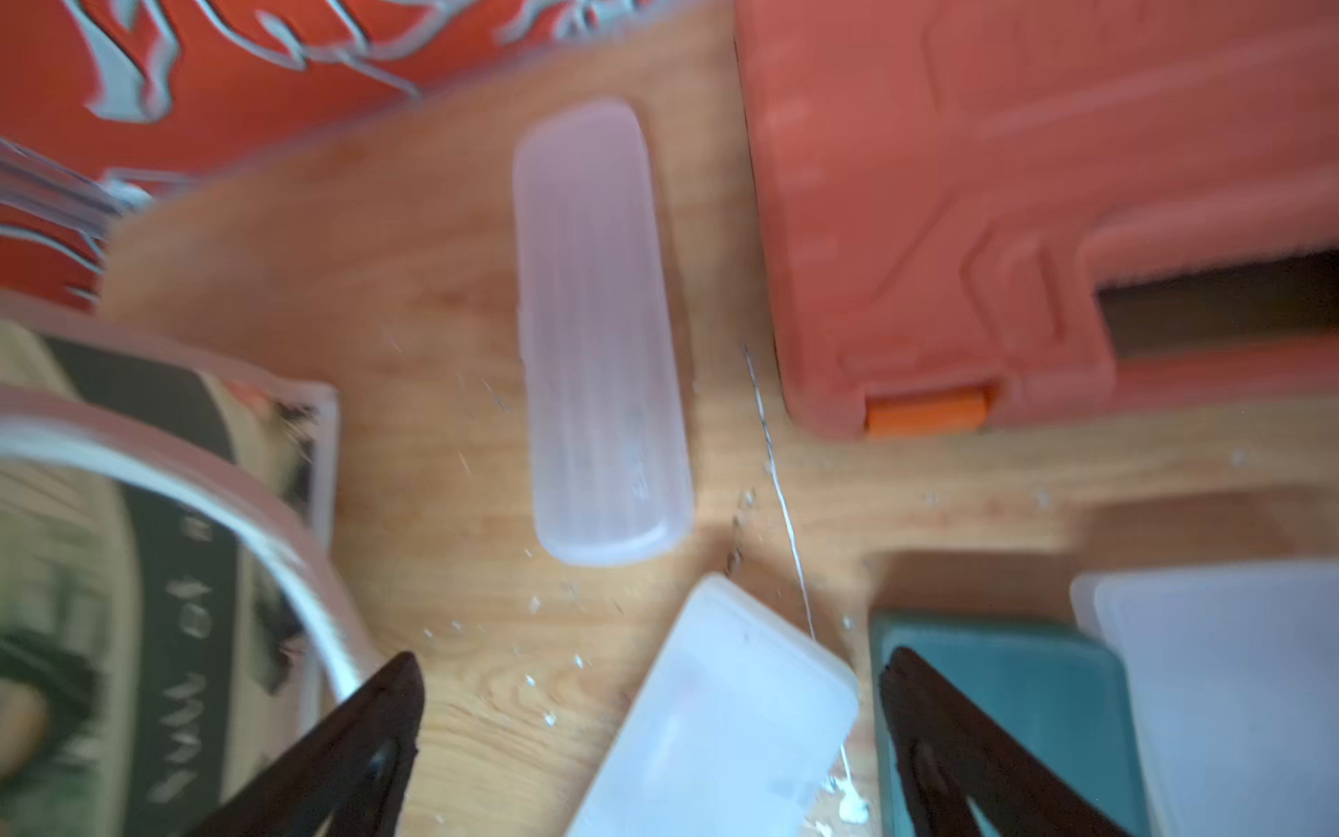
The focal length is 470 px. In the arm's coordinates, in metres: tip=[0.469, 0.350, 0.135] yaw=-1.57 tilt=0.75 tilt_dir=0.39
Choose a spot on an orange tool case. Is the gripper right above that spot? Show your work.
Orange tool case: at (978, 217)
Spot straight below the gripper: (746, 599)
Gap right in the image ≈ 0.084 m
Gap up in the image ≈ 0.117 m
Image right, in the arm's axes = (cos(yaw), sin(yaw)) = (cos(-1.57), sin(-1.57)) = (0.001, -1.000)
Image up, in the arm's axes = (-sin(yaw), cos(yaw)) = (1.000, 0.001)
Move = gap right × image right + gap up × image up = 0.084 × (0.001, -1.000) + 0.117 × (1.000, 0.001) = (0.117, -0.084) m
New position = tip + move = (0.469, 0.350) + (0.117, -0.084) = (0.586, 0.266) m
Distance to move = √(0.117² + (-0.084)²) = 0.144 m
Lined up (within 0.02 m)? 0.144 ≥ 0.02, so no
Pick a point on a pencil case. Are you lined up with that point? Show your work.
Pencil case: at (602, 333)
Spot straight below the gripper: (746, 599)
Gap right in the image ≈ -0.070 m
Gap up in the image ≈ 0.117 m
Image right, in the arm's axes = (cos(yaw), sin(yaw)) = (cos(-1.57), sin(-1.57)) = (0.001, -1.000)
Image up, in the arm's axes = (-sin(yaw), cos(yaw)) = (1.000, 0.001)
Move = gap right × image right + gap up × image up = -0.070 × (0.001, -1.000) + 0.117 × (1.000, 0.001) = (0.117, 0.070) m
New position = tip + move = (0.469, 0.350) + (0.117, 0.070) = (0.586, 0.420) m
Distance to move = √(0.117² + 0.070²) = 0.136 m
Lined up (within 0.02 m)? 0.136 ≥ 0.02, so no
